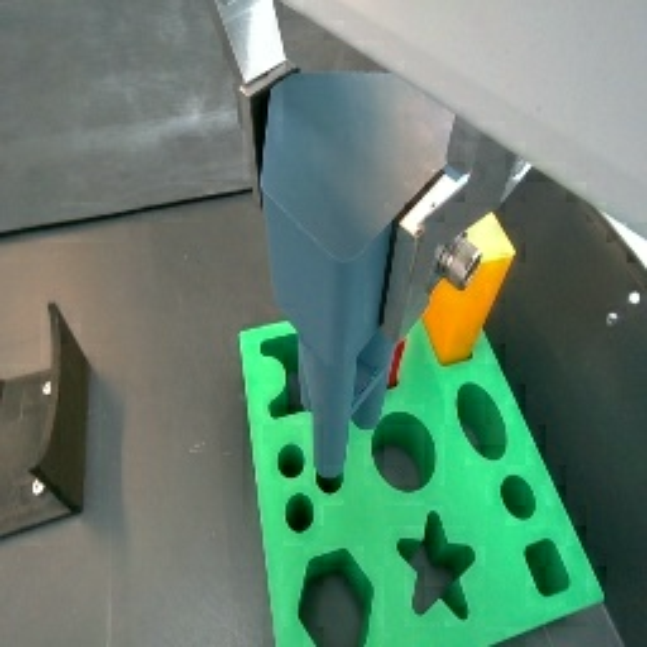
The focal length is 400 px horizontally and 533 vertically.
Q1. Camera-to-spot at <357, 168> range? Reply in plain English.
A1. It's 0.124 meters away.

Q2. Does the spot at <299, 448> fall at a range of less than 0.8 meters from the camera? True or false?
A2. true

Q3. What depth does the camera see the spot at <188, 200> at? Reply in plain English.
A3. Depth: 0.524 meters.

